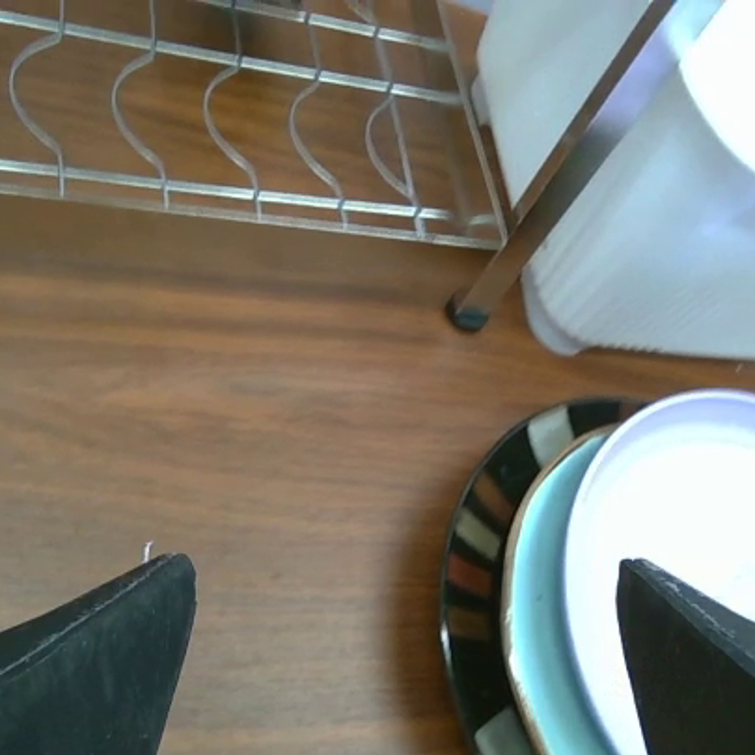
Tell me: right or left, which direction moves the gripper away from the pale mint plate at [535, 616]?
Left

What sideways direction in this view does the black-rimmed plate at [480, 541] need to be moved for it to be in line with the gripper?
Left

